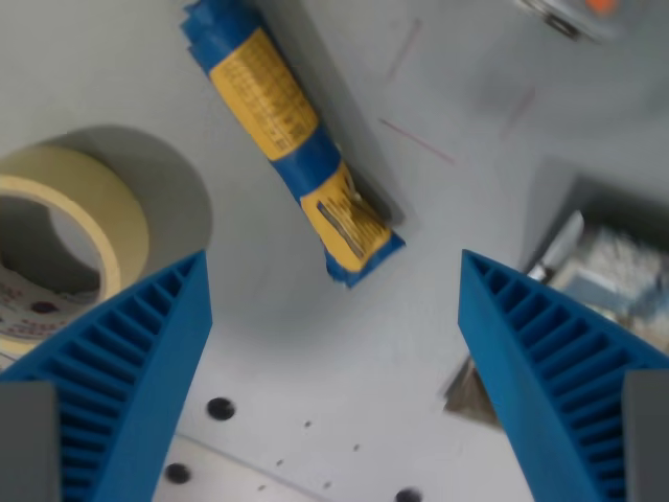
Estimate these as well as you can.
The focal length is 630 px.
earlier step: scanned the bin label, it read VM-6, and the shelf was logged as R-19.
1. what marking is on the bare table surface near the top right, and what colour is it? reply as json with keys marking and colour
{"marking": "thin lines", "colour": "red"}
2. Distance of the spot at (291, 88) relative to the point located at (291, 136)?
2.1 centimetres
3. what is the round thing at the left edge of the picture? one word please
tape
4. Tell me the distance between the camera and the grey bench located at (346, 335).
37.2 centimetres
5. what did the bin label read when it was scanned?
it read VM-6
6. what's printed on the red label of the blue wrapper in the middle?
the label sections on that blue wrapper are yellow-orange, not red, and the print is too blurry to read.
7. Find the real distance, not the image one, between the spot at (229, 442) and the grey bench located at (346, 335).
11.0 centimetres
